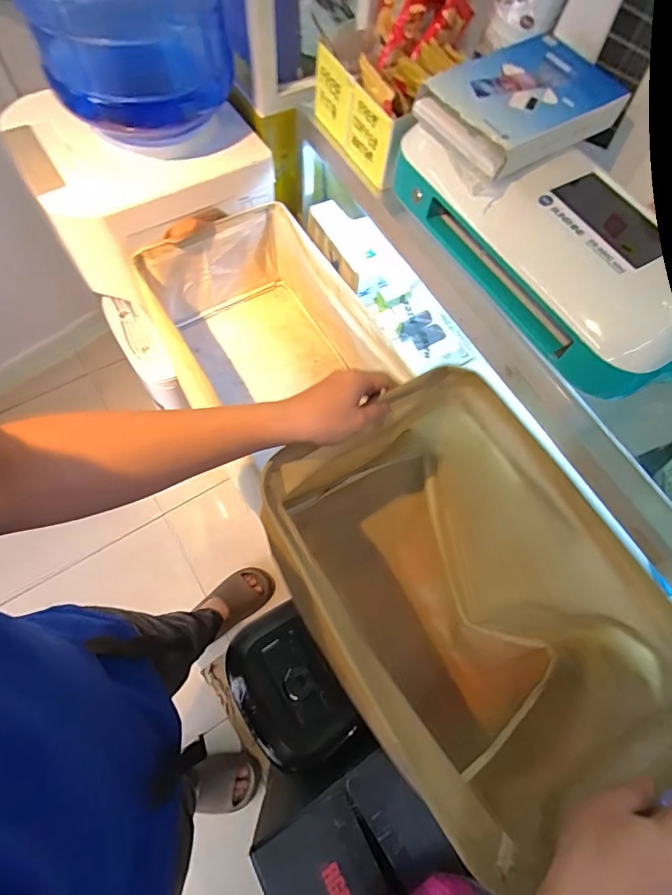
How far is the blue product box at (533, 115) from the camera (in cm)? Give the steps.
Edge pixels: (413, 113), (628, 92)
True size ≈ 23.5 cm
Apparent size = sqrt((628 - 413)^2 + (113 - 92)^2) = 216 px
Focal length ≈ 460 px
Distance from the camera = focal length * true size / apparent size = 460 * 23.5 / 216 = 50.0 cm
